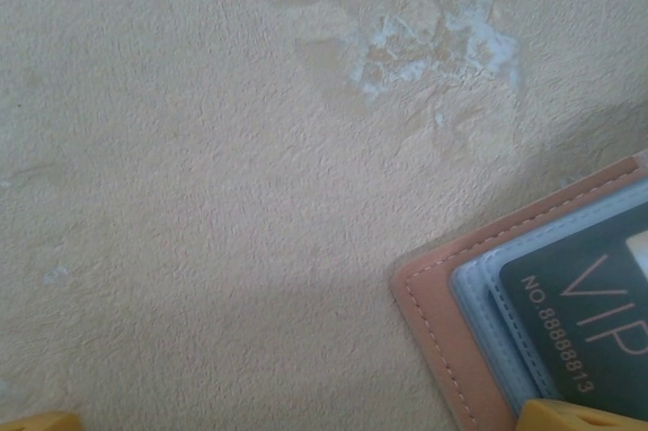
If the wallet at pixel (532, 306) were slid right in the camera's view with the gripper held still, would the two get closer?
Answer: no
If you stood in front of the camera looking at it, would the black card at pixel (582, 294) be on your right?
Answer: no
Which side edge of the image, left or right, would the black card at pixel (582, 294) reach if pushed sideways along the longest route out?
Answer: left
